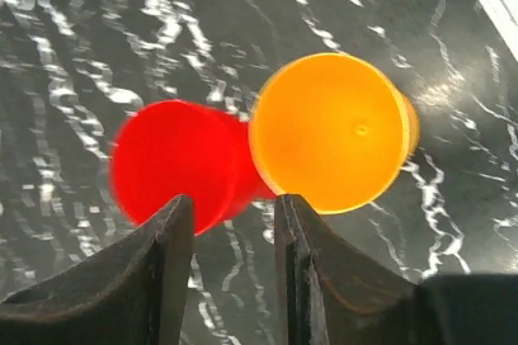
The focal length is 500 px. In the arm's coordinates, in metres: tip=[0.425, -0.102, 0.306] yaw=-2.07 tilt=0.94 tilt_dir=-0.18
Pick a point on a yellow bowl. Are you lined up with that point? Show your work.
Yellow bowl: at (332, 126)
Going straight down, the gripper lands at: (337, 176)
Gap right in the image: about -0.006 m
Gap up in the image: about 0.029 m
Image right, in the arm's axes = (cos(yaw), sin(yaw)) = (cos(-2.07), sin(-2.07)) = (-0.479, -0.878)
Image up, in the arm's axes = (-sin(yaw), cos(yaw)) = (0.878, -0.479)
Move = gap right * image right + gap up * image up = -0.006 * (-0.479, -0.878) + 0.029 * (0.878, -0.479) = (0.028, -0.009) m
Target = tip + move = (0.425, -0.102) + (0.028, -0.009) = (0.453, -0.111) m
Distance to move = sqrt(0.028^2 + (-0.009)^2) = 0.029 m
Lined up (within 0.02 m)? 0.029 >= 0.02, so no
